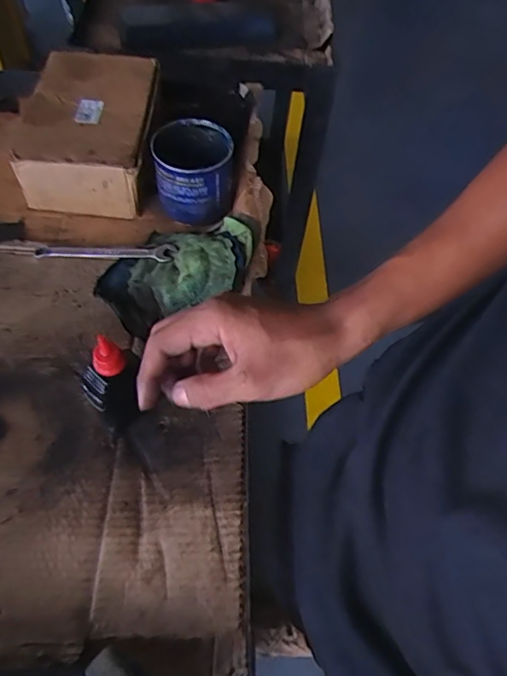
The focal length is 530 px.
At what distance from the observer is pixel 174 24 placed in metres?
0.921

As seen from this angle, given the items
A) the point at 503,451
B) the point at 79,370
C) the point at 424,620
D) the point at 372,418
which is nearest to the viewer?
the point at 503,451

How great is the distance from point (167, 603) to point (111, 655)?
0.209 meters

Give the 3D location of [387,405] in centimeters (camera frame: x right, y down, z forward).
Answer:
(8.7, 4.4, 34.4)

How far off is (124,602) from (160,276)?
0.346m

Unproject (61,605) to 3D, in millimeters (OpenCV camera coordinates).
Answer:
(-163, 228, 449)

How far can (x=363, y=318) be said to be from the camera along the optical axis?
1.209ft

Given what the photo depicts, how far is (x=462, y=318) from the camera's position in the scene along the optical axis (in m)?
0.339

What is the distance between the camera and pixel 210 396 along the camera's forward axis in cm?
36.3

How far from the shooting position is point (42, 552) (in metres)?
0.472

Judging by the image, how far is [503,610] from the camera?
23.5cm

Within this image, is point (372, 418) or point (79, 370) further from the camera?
point (79, 370)

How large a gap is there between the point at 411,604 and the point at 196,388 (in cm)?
18.5

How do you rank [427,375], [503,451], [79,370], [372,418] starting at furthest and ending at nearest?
[79,370] → [372,418] → [427,375] → [503,451]

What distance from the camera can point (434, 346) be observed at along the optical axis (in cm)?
34.0

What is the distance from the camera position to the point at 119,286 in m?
0.636

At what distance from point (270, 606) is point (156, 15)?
1166mm

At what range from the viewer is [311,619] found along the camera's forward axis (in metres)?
0.395

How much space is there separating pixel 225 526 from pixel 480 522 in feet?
0.960

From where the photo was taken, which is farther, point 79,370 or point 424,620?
point 79,370

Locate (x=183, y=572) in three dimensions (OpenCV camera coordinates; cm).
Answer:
(-6.1, 20.7, 46.6)

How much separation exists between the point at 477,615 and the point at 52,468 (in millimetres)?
403

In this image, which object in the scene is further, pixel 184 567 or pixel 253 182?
pixel 253 182
